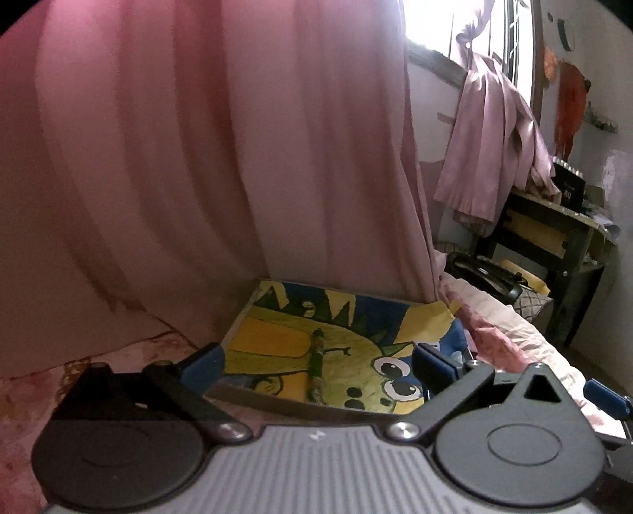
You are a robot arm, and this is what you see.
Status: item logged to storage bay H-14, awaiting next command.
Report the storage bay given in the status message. Bay H-14
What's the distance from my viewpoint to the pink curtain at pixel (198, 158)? I'd say 390 mm.
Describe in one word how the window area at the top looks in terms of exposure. Overexposed
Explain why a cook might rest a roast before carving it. Resting lets the juices settle back into the meat so that it stays moist when cut.
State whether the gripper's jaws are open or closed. The gripper's jaws are open.
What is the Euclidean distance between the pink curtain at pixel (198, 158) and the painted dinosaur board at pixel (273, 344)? It's about 302 mm.
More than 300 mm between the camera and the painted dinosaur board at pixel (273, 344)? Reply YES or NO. YES.
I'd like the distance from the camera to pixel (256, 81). 321 mm from the camera.
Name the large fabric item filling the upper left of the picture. It is a pink curtain.
